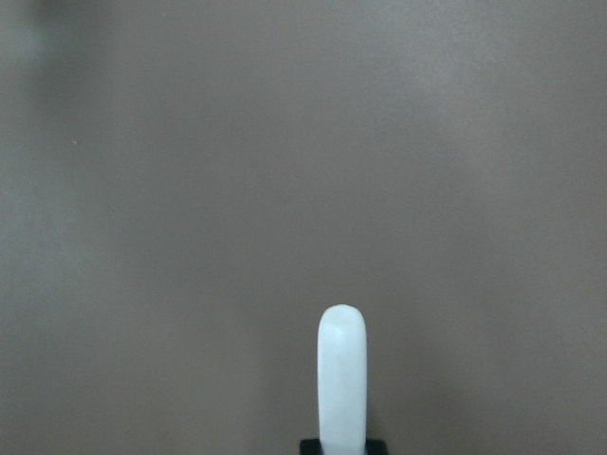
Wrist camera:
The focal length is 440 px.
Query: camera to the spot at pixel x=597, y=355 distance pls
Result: Roughly 22.2 centimetres.
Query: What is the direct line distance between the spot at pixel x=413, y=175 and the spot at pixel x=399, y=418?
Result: 13.6 centimetres or so.
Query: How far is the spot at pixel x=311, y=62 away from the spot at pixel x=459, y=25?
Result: approx 9.0 centimetres
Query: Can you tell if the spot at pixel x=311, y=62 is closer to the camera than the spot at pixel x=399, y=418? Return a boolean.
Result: false
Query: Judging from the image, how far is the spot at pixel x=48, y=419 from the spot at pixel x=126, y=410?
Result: About 5.9 centimetres apart.
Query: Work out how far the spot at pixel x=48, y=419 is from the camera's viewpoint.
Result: Roughly 28.6 centimetres from the viewpoint.
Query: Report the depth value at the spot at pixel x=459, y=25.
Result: Its depth is about 25.8 centimetres.
